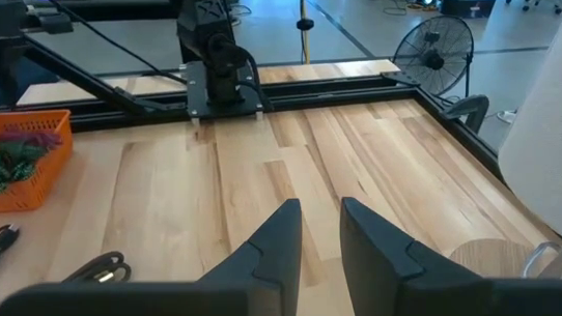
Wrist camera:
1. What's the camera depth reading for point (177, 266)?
35.6 cm
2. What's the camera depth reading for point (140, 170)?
47.2 cm
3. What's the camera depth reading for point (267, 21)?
363.6 cm
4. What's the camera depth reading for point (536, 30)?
368.4 cm
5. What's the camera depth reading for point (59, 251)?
36.9 cm
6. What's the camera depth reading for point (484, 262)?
32.6 cm
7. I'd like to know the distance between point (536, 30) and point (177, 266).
475.6 cm
